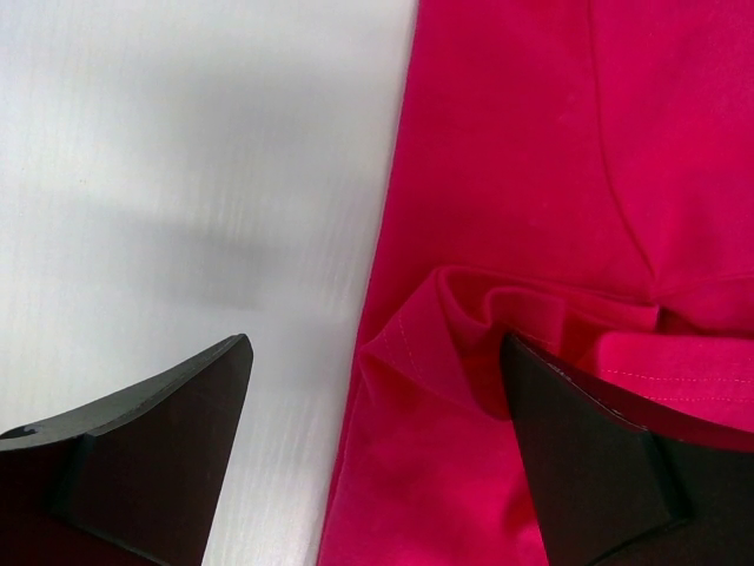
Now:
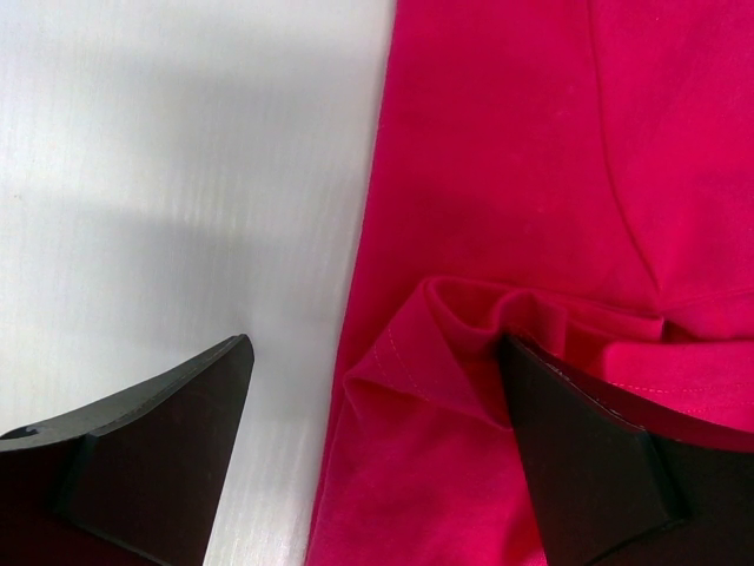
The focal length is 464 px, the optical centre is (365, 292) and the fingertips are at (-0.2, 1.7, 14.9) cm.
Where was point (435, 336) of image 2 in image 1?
[440, 326]
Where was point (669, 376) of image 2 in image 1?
[663, 365]
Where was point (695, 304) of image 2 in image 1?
[688, 290]
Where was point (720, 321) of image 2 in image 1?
[713, 307]
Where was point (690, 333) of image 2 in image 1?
[685, 318]
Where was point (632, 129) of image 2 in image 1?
[628, 131]
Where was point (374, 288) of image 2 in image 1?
[392, 273]
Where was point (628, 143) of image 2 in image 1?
[625, 144]
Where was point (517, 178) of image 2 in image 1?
[524, 177]
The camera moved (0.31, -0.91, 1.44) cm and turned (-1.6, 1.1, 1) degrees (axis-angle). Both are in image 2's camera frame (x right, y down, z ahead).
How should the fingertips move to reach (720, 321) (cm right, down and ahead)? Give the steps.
Same point in image 1: (713, 307)
Lens distortion: small
With the camera's turn undone = (713, 307) rotated by (1.6, -1.1, -1) degrees = (699, 288)
Shift in y = 288 - 321 = -33 px
Pixels from centre = 288 - 292 = -4 px
Depth = (focal length * move down - pixels from centre * move ahead) / shift = (464 * (-0.91) - (-4) * 1.44) / (-33) = (-422.24 - (-5.76)) / (-33) = -416.48 / (-33) = 12.6 cm
Right of the camera ≈ 10.0 cm
Down from the camera ≈ 0.8 cm
From the fingertips = (right, down, depth) - fingertips = (10.0, 0.8, 12.6) - (-0.2, 1.7, 14.9) = (10.2, -0.9, -2.3) cm
Between the fingers? no
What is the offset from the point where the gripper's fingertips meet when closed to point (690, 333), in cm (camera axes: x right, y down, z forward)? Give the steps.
Same point in image 1: (685, 318)
Lens distortion: small
With the camera's turn undone = (685, 318) rotated by (1.6, -1.1, -1) degrees = (672, 299)
Shift in y = 299 - 333 = -34 px
Pixels from centre = 299 - 292 = 7 px
Depth = (focal length * move down - pixels from centre * move ahead) / shift = (464 * (-0.91) - 7 * 1.44) / (-34) = (-422.24 - 10.08) / (-34) = -432.32 / (-34) = 12.7 cm
Right of the camera ≈ 9.2 cm
Down from the camera ≈ 1.1 cm
From the fingertips = (right, down, depth) - fingertips = (9.2, 1.1, 12.7) - (-0.2, 1.7, 14.9) = (9.4, -0.6, -2.2) cm
Between the fingers? no
